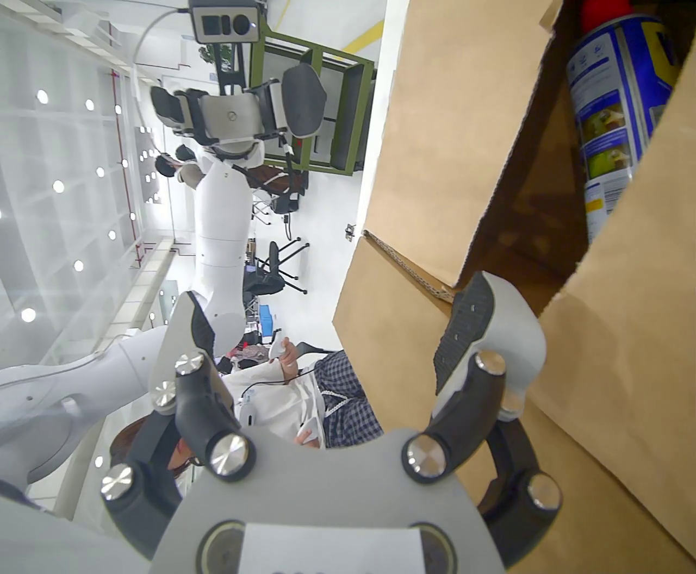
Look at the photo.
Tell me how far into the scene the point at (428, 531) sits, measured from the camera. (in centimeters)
4.6
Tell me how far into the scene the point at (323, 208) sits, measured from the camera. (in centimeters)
246.6
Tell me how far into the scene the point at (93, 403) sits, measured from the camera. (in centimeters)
33.3
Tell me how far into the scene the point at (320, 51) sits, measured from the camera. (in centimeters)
125.8
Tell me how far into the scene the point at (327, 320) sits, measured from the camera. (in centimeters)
248.9
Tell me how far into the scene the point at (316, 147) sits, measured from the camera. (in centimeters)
176.3
